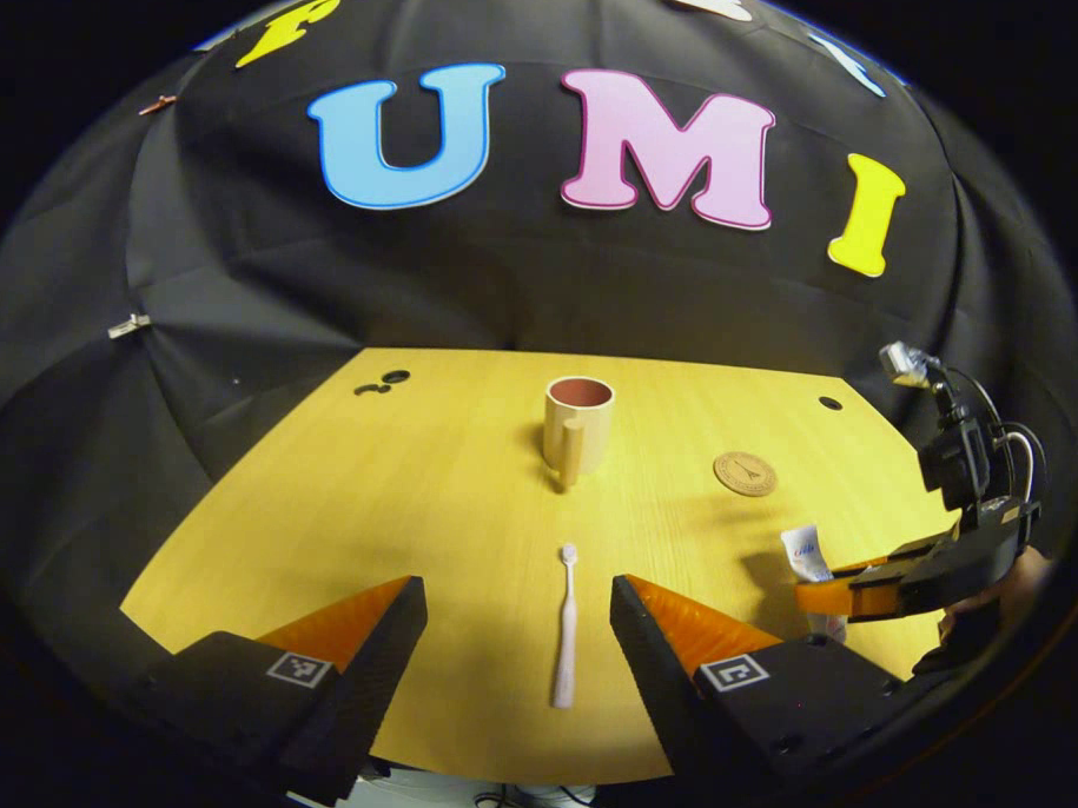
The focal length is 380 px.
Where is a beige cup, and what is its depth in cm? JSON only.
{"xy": [579, 430], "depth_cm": 35.5}
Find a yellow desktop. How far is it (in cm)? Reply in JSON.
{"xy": [430, 490], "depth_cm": 40.0}
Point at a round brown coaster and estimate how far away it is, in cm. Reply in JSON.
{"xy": [745, 472], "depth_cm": 41.0}
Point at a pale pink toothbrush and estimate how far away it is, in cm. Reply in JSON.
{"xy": [568, 631], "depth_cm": 24.7}
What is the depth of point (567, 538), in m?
0.341
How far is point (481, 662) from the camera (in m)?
0.226
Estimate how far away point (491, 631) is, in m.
0.252
